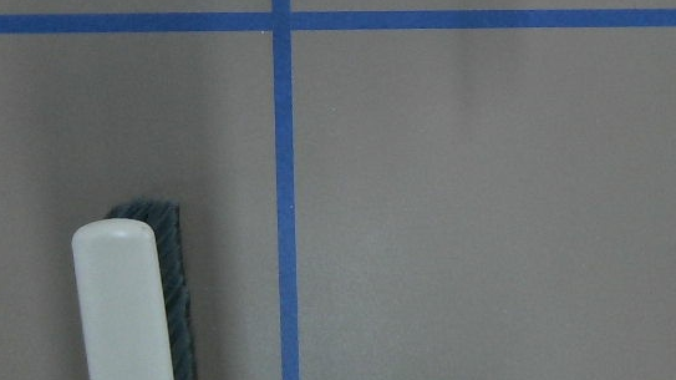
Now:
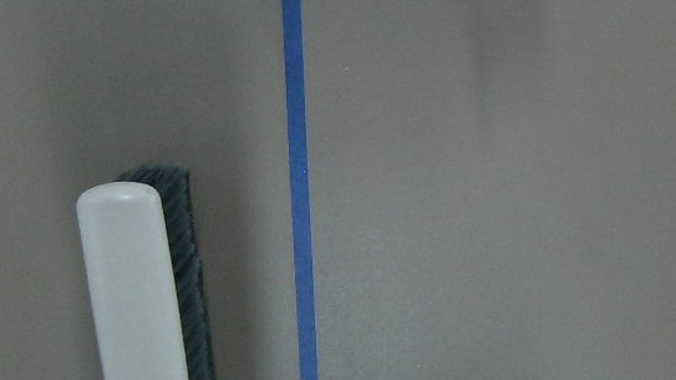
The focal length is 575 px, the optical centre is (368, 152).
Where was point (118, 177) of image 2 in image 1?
[111, 211]
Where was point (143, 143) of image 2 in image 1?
[134, 178]
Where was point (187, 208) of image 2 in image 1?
[176, 241]
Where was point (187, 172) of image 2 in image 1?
[177, 206]
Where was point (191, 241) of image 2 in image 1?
[179, 272]
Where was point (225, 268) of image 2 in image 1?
[212, 299]
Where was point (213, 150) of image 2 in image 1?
[203, 184]
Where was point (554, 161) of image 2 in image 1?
[528, 199]
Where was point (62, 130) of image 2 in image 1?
[54, 163]
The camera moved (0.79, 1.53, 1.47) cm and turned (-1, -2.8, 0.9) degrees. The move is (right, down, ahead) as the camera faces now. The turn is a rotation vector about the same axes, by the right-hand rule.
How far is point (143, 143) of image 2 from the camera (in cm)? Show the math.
In image 1: (134, 178)
Lens distortion: small
With the camera's turn undone = (134, 178) rotated by (1, 2.8, -0.9) degrees = (167, 171)
Shift in y = 171 - 143 = 28 px
Pixels from centre = 171 - 152 = 19 px
Depth = (focal length * move down - pixels from centre * move ahead) / shift = (575 * 1.53 - 19 * 1.47) / 28 = (879.75 - 27.93) / 28 = 851.82 / 28 = 30.4 cm
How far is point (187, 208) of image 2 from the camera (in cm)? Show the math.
In image 1: (176, 241)
Lens distortion: small
With the camera's turn undone = (176, 241) rotated by (1, 2.8, -0.9) degrees = (209, 232)
Shift in y = 232 - 208 = 24 px
Pixels from centre = 232 - 152 = 80 px
Depth = (focal length * move down - pixels from centre * move ahead) / shift = (575 * 1.53 - 80 * 1.47) / 24 = (879.75 - 117.6) / 24 = 762.15 / 24 = 31.8 cm
